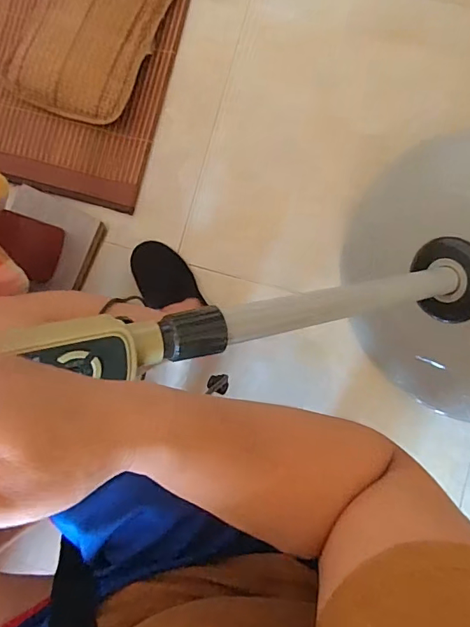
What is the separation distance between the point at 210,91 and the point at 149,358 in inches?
24.85

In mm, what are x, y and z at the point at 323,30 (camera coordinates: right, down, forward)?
(161, -515, 780)

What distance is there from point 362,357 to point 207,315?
43.1 centimetres

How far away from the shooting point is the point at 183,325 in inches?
16.23

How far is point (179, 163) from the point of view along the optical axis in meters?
0.84

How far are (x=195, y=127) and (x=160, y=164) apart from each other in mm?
95

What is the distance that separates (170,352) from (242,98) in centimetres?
61.0

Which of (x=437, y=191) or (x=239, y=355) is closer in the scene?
(x=437, y=191)

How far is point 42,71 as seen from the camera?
814mm

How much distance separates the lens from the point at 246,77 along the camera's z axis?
82.1 centimetres

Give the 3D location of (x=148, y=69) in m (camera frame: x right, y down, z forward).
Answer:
(-0.161, -0.457, 0.823)

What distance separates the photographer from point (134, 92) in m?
0.82

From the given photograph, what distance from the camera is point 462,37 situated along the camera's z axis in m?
0.77

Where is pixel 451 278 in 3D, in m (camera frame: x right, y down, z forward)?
(0.303, -0.049, 0.620)

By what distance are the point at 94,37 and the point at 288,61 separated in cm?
35.5

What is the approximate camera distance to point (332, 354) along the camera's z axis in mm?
791

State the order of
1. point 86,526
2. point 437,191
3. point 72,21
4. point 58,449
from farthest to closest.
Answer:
point 72,21
point 437,191
point 86,526
point 58,449

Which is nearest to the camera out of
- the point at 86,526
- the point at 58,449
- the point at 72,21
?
the point at 58,449

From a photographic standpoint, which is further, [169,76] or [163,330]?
[169,76]

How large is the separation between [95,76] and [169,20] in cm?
18.0

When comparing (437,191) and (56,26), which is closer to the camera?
(437,191)

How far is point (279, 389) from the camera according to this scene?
2.727 ft

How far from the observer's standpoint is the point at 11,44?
835 millimetres
